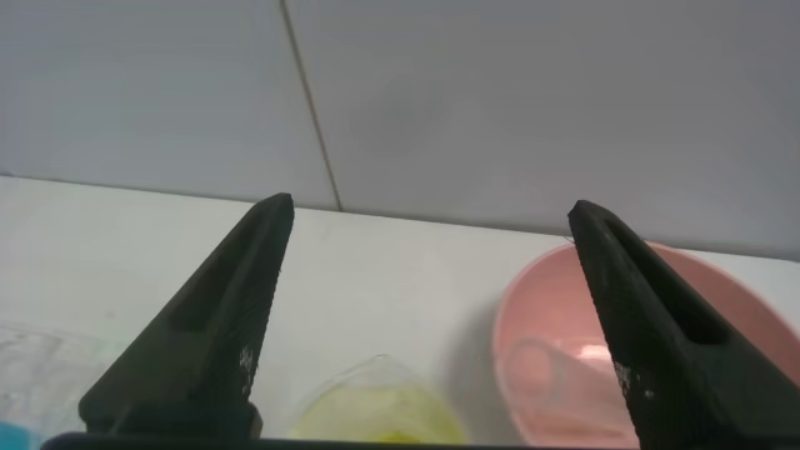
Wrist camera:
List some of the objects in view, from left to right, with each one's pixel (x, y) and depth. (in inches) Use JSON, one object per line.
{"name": "clear plastic bag", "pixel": [44, 375], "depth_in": 11.6}
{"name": "yellow plastic cup", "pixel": [376, 400], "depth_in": 10.5}
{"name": "pink bowl", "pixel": [550, 301], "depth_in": 10.0}

